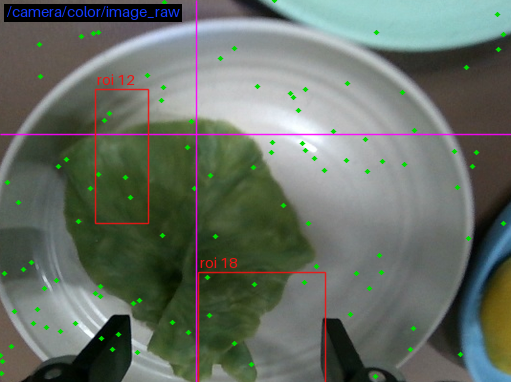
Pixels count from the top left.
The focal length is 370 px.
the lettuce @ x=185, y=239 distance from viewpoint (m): 0.156
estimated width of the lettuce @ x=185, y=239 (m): 0.090
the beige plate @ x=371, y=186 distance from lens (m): 0.167
